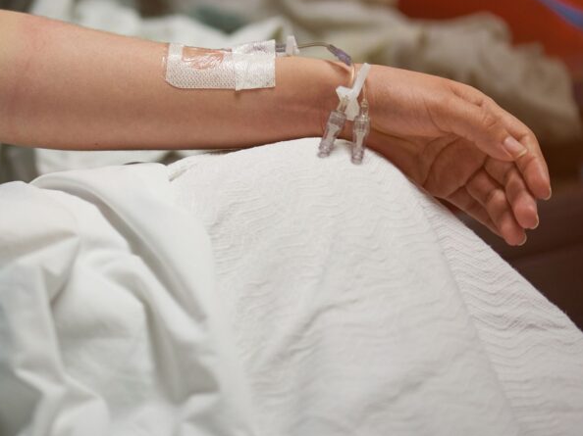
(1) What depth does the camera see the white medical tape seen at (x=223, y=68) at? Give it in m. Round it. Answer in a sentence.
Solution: The white medical tape seen at (x=223, y=68) appears at a camera distance of 1.11 meters.
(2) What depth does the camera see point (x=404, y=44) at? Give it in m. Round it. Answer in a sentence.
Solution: Point (x=404, y=44) appears at a camera distance of 1.61 meters.
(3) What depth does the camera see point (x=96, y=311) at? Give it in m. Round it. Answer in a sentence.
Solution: Point (x=96, y=311) appears at a camera distance of 0.95 meters.
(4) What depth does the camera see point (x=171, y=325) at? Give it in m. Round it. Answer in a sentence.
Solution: Point (x=171, y=325) appears at a camera distance of 0.95 meters.
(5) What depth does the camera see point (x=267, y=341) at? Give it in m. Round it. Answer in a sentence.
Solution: Point (x=267, y=341) appears at a camera distance of 0.96 meters.
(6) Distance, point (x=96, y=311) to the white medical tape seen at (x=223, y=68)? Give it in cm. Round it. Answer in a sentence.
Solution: Measured point to point, point (x=96, y=311) and the white medical tape seen at (x=223, y=68) are 22 centimeters apart.
